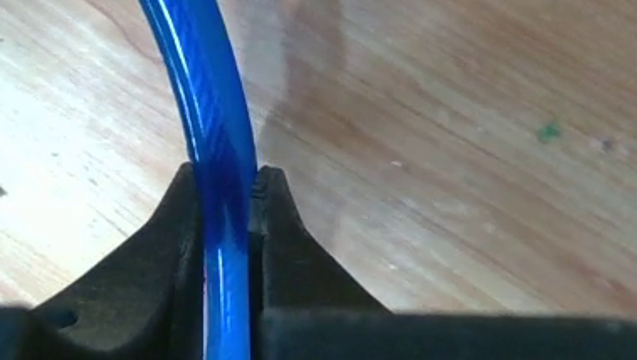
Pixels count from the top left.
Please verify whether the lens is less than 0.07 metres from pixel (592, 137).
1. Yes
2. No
2
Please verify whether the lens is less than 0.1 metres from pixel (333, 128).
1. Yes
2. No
2
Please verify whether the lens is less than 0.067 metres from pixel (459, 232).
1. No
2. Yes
1
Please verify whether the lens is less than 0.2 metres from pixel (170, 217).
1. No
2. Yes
2
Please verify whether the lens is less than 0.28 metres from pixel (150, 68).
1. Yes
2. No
1
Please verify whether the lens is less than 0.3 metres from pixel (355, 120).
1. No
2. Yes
2
